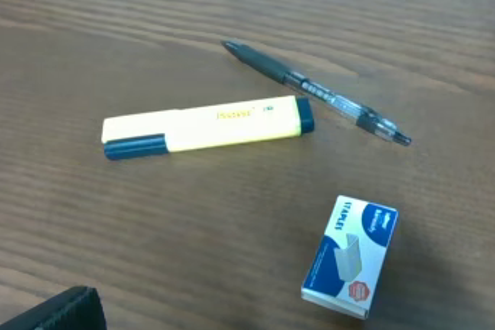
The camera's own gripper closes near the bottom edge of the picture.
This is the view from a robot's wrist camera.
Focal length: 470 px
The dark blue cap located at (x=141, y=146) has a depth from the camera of ten inches.
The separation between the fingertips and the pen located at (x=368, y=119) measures eight inches.
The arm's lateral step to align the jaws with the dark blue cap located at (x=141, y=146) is four inches left.
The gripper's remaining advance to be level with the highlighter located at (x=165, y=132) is six inches.
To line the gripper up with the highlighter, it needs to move three inches left.
